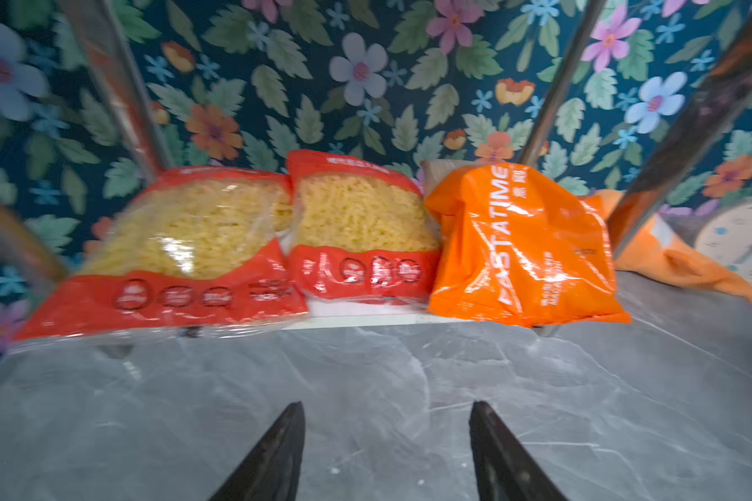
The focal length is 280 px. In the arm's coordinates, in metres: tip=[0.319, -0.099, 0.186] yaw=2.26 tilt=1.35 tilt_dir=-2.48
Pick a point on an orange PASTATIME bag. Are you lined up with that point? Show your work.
Orange PASTATIME bag: at (522, 245)
Spot straight below the gripper: below the picture
Offset right in the picture ≈ 0.124 m
Offset up in the picture ≈ 0.153 m
Picture right, in the arm's axes = (cos(yaw), sin(yaw)) = (cos(2.26), sin(2.26)) = (-0.636, 0.772)
Picture up, in the arm's axes = (-sin(yaw), cos(yaw)) = (-0.772, -0.636)
Move = offset right × picture right + offset up × picture up = 0.124 × (-0.636, 0.772) + 0.153 × (-0.772, -0.636) = (-0.197, -0.002) m
Target = tip + move = (0.319, -0.099) + (-0.197, -0.002) = (0.122, -0.101) m
Length of the move = √((-0.197)² + (-0.002)²) = 0.197 m
Lined up (within 0.02 m)? 0.197 ≥ 0.02, so no
